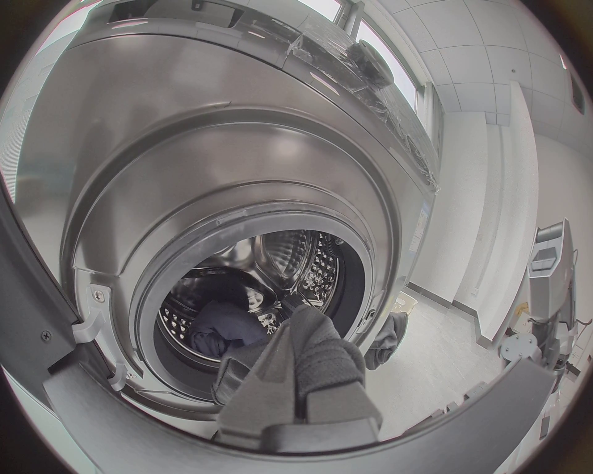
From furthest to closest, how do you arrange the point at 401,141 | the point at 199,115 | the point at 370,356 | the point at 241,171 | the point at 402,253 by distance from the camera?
the point at 370,356 > the point at 402,253 > the point at 401,141 > the point at 241,171 > the point at 199,115

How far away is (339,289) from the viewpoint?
294 millimetres

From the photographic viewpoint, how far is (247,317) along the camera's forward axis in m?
0.349

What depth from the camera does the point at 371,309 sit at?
0.870 ft

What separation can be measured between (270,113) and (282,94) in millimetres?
17

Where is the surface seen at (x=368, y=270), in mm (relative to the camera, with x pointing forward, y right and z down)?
(216, 103, 49)

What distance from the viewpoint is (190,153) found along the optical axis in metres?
0.081

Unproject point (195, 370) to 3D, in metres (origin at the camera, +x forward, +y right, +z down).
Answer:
(0.169, -0.148, 0.197)

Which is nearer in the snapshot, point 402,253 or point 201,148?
point 201,148

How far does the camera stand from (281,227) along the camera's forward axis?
0.407ft

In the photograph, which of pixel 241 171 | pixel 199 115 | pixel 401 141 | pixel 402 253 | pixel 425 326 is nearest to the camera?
pixel 199 115

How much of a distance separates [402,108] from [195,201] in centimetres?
25.2

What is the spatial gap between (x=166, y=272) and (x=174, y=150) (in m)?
0.079

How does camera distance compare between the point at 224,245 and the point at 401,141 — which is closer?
the point at 224,245

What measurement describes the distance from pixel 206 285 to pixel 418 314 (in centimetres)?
184.6

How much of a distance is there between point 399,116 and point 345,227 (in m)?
0.149

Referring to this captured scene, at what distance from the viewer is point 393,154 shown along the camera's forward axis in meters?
0.157

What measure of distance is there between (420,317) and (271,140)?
1.902 meters

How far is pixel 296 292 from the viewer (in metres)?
0.525

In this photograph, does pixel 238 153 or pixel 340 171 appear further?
pixel 340 171

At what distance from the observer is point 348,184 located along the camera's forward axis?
149mm

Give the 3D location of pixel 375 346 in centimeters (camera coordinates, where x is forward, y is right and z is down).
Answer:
(44.1, 26.2, 36.9)

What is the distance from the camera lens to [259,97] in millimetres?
84
